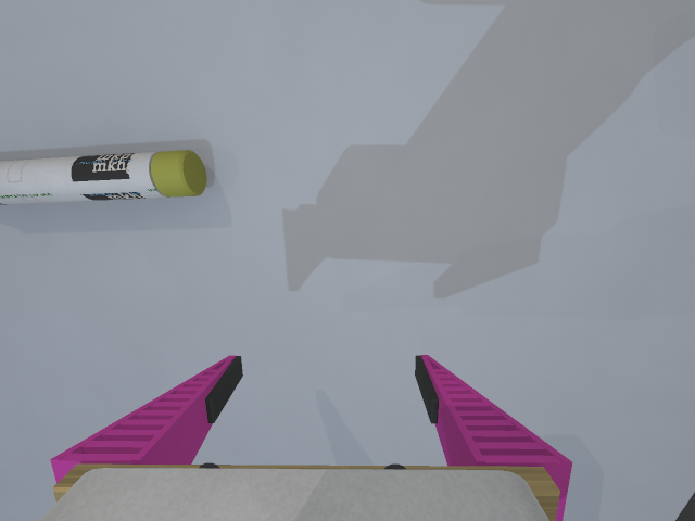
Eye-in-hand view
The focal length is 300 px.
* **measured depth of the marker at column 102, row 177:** 120 mm
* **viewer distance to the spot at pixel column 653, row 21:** 104 mm
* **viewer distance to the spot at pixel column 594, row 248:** 129 mm
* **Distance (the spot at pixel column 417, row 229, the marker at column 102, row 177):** 130 mm
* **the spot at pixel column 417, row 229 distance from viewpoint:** 133 mm
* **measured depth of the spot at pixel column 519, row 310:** 141 mm
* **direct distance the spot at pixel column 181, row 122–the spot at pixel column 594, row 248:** 183 mm
